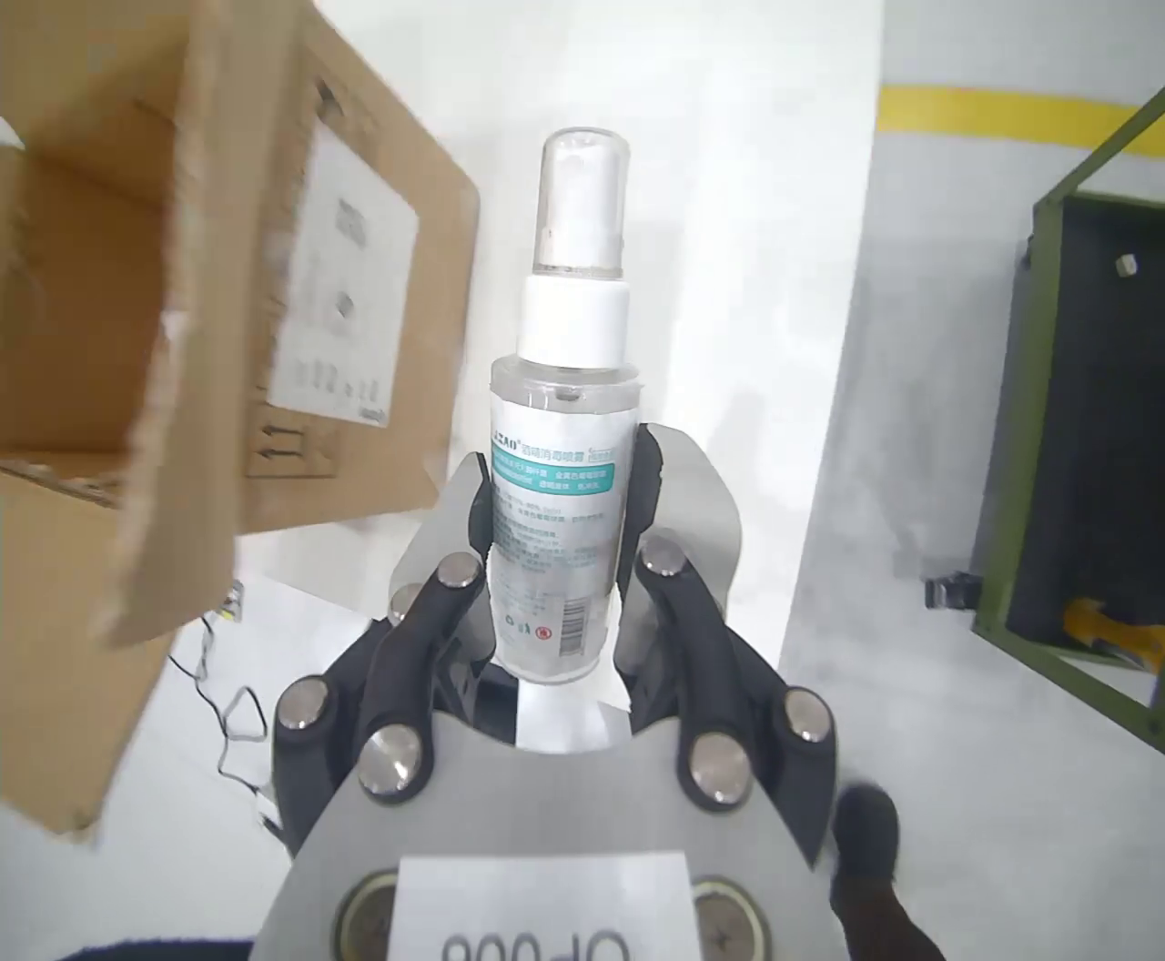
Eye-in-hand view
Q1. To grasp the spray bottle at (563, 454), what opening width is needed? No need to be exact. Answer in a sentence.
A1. The spray bottle at (563, 454) has a width of 37 mm.

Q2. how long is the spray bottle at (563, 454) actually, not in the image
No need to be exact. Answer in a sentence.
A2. The real-world length of the spray bottle at (563, 454) comes to approximately 144 mm.

